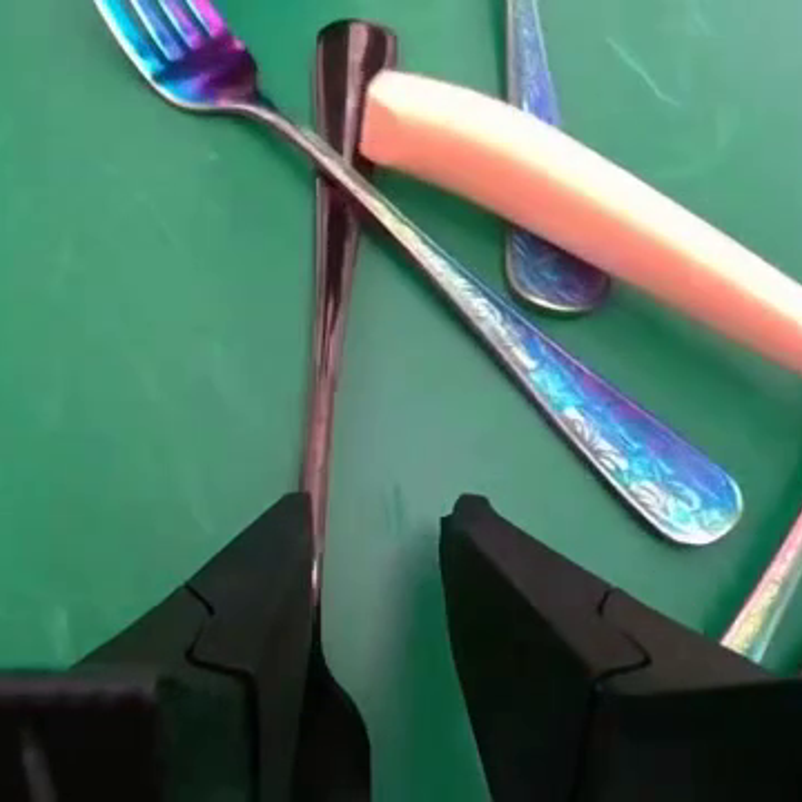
Please identify which of the rainbow fork at (540, 375) and the cream-handled fork at (611, 223) is closest to the gripper fingertips. Tell me briefly. Nearer: the rainbow fork
What left-right and up-down translation of the end effector aligns it with the dark fork at (333, 268), leaving depth alone (cm)? A rough figure will do. Answer in a sentence. Move 1 cm to the left and 3 cm up to align with the dark fork at (333, 268).
How deep is the dark fork at (333, 268) relative to the fingertips, in the gripper's pointing direction (cm)? A rough figure will do. Tell me briefly. About 3 cm along the axis.
